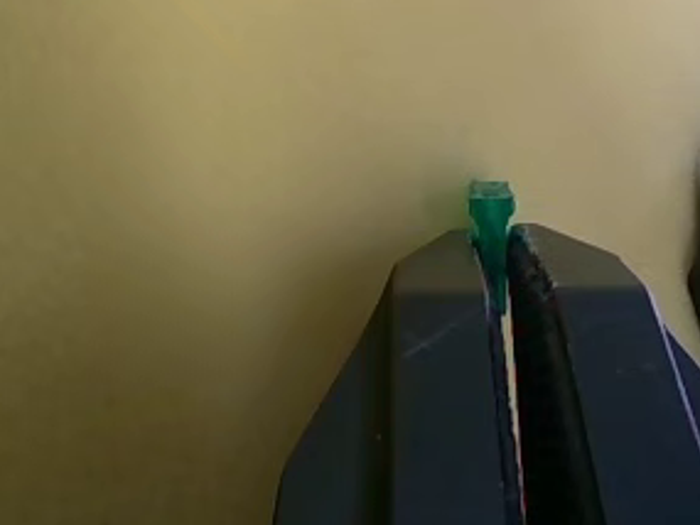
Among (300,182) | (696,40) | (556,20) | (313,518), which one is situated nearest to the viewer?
(313,518)

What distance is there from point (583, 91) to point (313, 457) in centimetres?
9.2

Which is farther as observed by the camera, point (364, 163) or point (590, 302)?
point (364, 163)

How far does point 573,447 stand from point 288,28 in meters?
0.048

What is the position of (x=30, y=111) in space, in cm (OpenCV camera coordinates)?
(-2.3, -1.1, 6.9)

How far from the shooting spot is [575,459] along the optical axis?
6.4cm

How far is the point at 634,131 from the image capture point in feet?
0.523

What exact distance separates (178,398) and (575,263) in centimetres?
3.8

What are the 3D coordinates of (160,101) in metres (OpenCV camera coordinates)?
(-0.015, -0.013, 0.077)

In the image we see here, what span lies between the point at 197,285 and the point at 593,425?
3.3 centimetres

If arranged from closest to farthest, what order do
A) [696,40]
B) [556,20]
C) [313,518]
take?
1. [313,518]
2. [556,20]
3. [696,40]

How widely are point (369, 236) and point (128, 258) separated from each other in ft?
0.098

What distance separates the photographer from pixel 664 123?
17.4 centimetres

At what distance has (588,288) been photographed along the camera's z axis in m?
0.080

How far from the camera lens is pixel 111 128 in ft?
0.244

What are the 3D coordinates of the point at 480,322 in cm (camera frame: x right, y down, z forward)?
(1.0, 0.5, 7.5)

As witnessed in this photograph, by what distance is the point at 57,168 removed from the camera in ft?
0.232

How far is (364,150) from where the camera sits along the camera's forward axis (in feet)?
0.320

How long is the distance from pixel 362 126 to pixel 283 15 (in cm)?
1.4

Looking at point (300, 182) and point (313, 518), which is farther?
point (300, 182)

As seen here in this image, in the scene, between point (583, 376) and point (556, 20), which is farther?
point (556, 20)

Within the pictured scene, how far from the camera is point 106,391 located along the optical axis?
0.072 m

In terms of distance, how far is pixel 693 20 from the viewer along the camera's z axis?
19.9 centimetres
